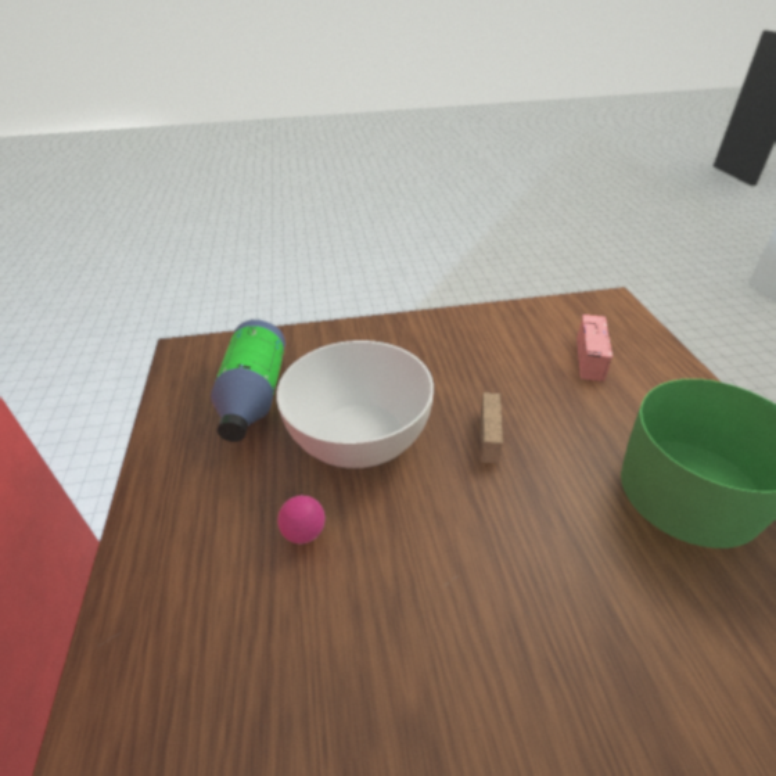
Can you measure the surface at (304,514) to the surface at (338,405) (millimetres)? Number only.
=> 184
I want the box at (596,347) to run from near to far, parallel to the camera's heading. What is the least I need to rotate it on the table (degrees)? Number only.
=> 13
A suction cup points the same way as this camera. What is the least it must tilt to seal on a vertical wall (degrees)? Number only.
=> 41
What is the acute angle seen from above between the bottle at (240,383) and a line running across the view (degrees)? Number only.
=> 90
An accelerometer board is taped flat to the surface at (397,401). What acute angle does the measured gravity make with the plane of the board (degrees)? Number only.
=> 40
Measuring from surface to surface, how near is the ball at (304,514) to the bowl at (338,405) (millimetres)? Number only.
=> 41
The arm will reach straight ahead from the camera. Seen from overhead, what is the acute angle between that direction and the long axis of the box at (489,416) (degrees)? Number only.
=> 8
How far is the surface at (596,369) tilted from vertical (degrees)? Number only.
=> 0
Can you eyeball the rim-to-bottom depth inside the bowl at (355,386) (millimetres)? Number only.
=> 69
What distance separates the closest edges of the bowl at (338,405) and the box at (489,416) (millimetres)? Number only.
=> 60
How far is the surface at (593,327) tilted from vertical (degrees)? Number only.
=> 90
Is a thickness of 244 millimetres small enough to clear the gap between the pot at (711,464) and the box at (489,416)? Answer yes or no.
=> No.
